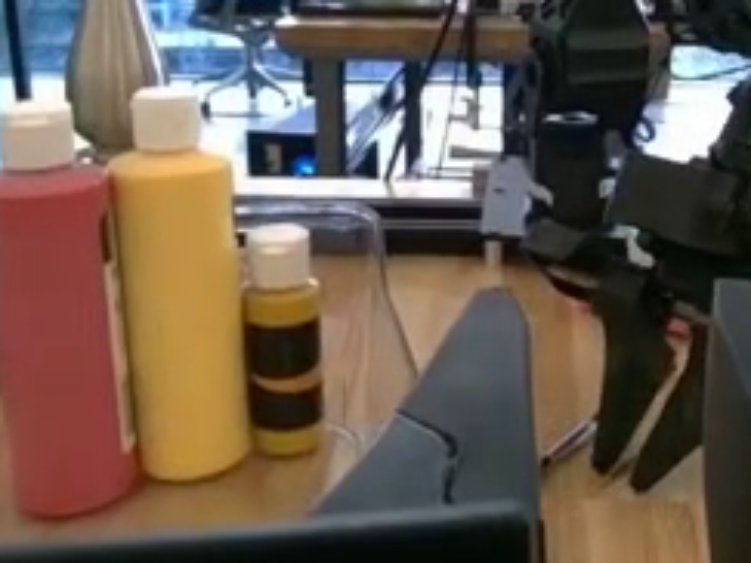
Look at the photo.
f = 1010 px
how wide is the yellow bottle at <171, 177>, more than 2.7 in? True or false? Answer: False
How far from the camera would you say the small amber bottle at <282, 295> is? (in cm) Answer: Around 42.9 cm
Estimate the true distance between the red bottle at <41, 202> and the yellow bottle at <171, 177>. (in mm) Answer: Around 48 mm
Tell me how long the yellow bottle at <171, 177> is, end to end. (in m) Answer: Around 0.166 m
